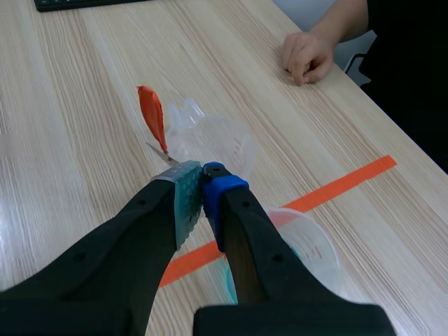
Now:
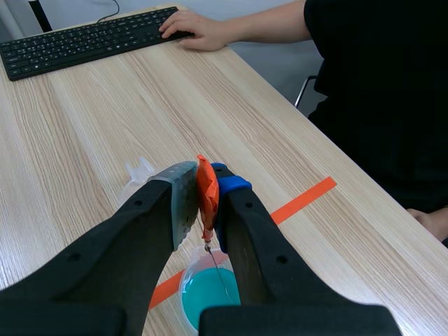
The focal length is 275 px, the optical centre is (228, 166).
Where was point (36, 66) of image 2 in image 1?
[68, 0]
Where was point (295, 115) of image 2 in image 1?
[349, 86]
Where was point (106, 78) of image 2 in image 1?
[143, 22]
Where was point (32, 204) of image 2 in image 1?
[55, 143]
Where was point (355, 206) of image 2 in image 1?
[416, 189]
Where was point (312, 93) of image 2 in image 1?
[357, 73]
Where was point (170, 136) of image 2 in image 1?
[213, 90]
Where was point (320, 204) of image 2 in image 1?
[378, 182]
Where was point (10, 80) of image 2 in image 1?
[37, 10]
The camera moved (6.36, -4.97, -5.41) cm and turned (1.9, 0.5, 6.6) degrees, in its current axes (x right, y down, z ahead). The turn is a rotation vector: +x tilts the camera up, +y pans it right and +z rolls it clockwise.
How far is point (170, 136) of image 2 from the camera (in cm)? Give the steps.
In image 1: (213, 90)
Lens distortion: small
Corrected for the turn = (213, 90) rotated by (-1.9, -0.5, -6.6) degrees = (203, 102)
Shift in y = 102 − 136 = -34 px
Pixels from centre = 102 − 166 = -64 px
Depth = (focal length × move down − pixels from centre × move ahead) ÷ shift = (275 × (-4.97) − (-64) × (-5.41)) ÷ (-34) = (-1366.75 − 346.24) ÷ (-34) = -1712.99 ÷ (-34) = 50.4 cm
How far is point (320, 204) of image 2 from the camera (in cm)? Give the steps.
In image 1: (378, 182)
Lens distortion: small
Corrected for the turn = (378, 182) rotated by (-1.9, -0.5, -6.6) degrees = (376, 174)
Shift in x = 376 − 320 = 56 px
Pixels from centre = 376 − 228 = 148 px
Depth = (focal length × move right − pixels from centre × move ahead) ÷ shift = (275 × 6.36 − 148 × (-5.41)) ÷ 56 = (1749 − (-800.68)) ÷ 56 = 2549.68 ÷ 56 = 45.5 cm
